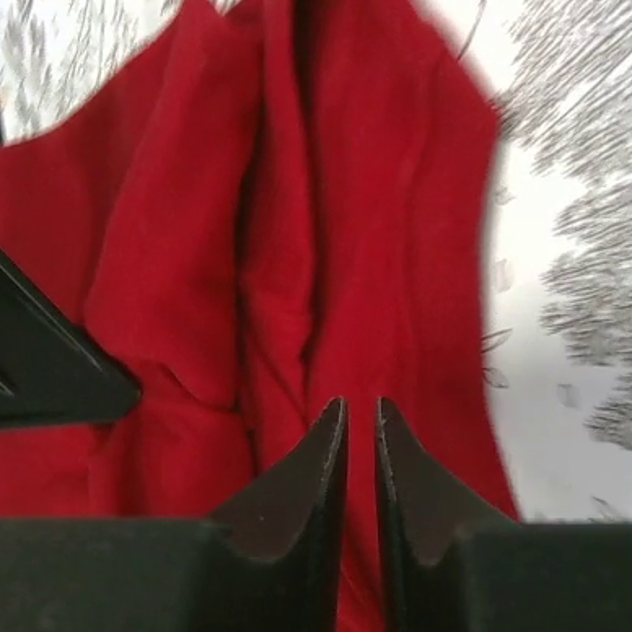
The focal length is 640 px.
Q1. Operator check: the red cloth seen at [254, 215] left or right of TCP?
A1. left

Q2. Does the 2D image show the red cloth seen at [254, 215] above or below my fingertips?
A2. above

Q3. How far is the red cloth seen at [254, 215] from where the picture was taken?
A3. 18.8 cm

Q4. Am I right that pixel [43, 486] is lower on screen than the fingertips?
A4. yes

